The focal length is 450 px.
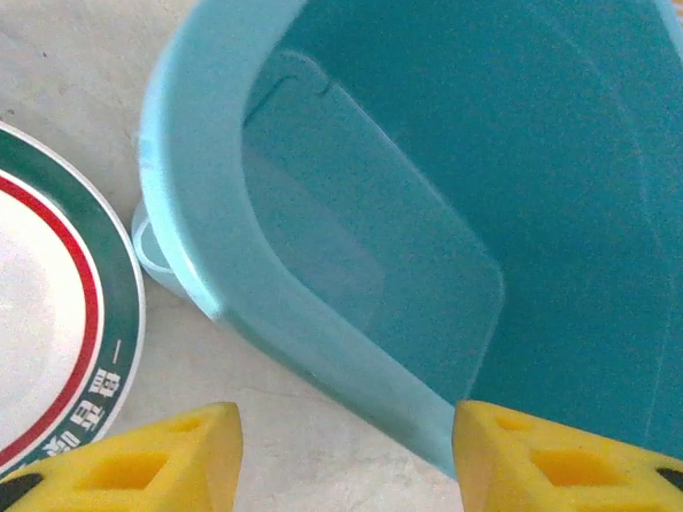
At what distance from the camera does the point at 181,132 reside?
0.077 m

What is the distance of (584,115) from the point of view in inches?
9.06

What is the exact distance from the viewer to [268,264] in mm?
83

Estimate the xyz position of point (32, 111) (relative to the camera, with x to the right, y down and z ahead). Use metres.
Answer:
(-0.147, -0.068, 0.212)

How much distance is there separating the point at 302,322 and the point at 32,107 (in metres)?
0.205

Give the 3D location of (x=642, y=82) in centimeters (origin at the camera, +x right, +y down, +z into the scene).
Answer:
(13.7, -7.9, 20.2)

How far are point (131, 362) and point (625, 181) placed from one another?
11.24 inches

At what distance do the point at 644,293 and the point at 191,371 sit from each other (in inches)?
11.16

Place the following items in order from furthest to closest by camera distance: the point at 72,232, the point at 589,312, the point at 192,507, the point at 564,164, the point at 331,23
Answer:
the point at 589,312 → the point at 564,164 → the point at 331,23 → the point at 72,232 → the point at 192,507

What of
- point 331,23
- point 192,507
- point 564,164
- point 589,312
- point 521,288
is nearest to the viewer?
point 192,507

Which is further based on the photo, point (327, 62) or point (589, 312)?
point (589, 312)

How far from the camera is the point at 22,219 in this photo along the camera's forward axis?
208mm

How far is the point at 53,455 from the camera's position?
0.209 meters

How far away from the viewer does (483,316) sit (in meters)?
0.367

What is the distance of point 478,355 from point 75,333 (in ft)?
0.924

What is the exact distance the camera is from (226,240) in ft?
0.258

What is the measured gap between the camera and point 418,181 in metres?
0.317

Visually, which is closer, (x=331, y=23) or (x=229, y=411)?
(x=229, y=411)

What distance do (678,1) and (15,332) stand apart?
0.450m

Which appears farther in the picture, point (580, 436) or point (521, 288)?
point (521, 288)

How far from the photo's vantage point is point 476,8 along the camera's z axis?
0.204 metres

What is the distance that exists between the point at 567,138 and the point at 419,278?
13.2cm

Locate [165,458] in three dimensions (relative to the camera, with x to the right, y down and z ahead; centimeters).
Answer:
(-2.7, 3.1, 6.9)
